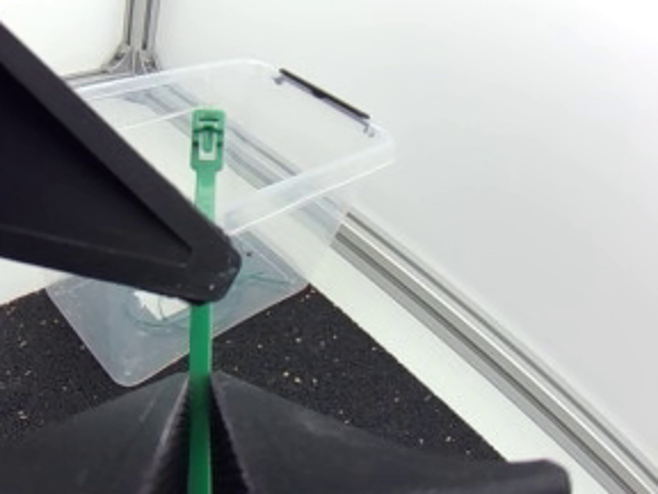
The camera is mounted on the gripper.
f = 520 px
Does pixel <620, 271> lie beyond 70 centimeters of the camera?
no
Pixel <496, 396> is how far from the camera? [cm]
51.6
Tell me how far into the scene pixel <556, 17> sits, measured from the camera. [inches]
16.1
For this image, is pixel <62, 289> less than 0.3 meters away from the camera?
no
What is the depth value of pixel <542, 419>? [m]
0.498
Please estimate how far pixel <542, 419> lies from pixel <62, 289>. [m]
0.488
